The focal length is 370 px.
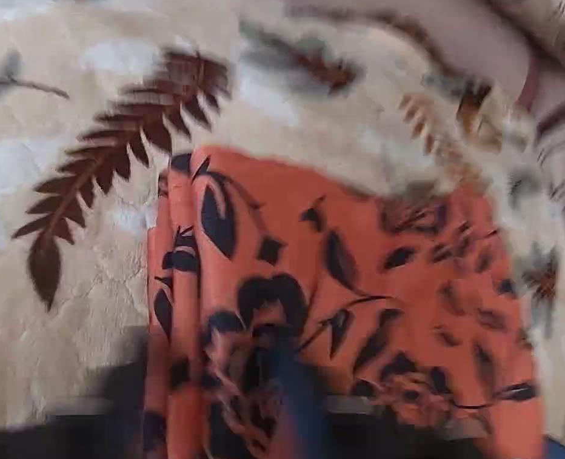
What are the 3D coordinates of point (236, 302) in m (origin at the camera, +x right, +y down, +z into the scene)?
(-0.015, 0.025, 0.125)

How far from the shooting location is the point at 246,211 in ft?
0.477

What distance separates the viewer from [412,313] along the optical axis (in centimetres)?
17.0

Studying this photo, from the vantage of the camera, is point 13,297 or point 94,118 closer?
point 13,297

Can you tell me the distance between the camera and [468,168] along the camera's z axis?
41.7 cm

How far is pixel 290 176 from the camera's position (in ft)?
0.560

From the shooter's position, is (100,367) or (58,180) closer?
(100,367)

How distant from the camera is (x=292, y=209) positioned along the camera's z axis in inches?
6.32

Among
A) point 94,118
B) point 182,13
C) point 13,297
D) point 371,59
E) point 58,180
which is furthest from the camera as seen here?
point 371,59

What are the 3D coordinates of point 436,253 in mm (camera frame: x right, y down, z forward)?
(89, 13, 202)

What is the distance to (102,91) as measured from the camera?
20.1 cm

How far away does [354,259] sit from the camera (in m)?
0.168

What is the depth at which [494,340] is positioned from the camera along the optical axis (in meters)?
0.191

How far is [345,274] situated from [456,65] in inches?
22.10

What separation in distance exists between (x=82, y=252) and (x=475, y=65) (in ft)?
2.218

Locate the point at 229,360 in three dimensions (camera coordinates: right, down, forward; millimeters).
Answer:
(-16, 42, 114)

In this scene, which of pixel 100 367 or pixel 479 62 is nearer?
pixel 100 367

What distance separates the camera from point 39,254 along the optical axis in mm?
140

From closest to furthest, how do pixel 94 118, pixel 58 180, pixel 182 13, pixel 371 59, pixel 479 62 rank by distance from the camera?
pixel 58 180
pixel 94 118
pixel 182 13
pixel 371 59
pixel 479 62

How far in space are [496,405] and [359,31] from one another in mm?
486

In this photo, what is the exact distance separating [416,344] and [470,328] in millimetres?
51

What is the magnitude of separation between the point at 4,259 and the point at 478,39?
71.8cm

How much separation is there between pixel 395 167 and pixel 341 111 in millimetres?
69
